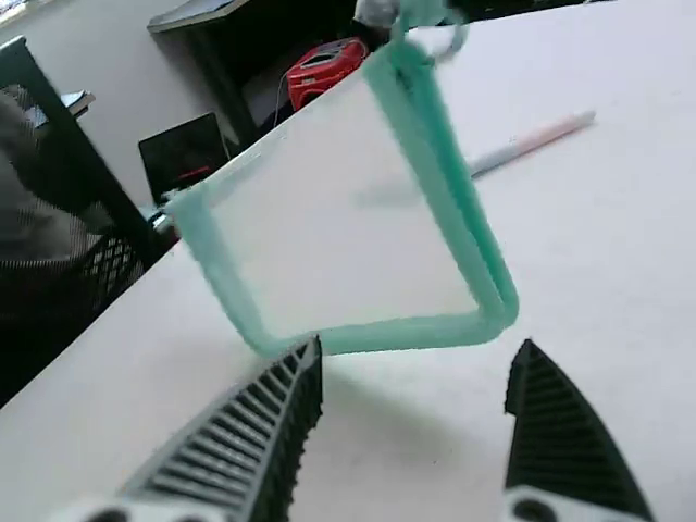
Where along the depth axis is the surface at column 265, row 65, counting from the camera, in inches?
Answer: Approximately 80 in
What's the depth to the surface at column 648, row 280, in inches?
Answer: Approximately 11 in
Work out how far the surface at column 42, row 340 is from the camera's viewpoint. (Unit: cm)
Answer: Approximately 56 cm
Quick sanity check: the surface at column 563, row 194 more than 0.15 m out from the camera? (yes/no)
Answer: Yes
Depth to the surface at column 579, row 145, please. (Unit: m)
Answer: Approximately 0.37 m
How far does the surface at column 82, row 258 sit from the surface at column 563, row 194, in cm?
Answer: Approximately 51 cm
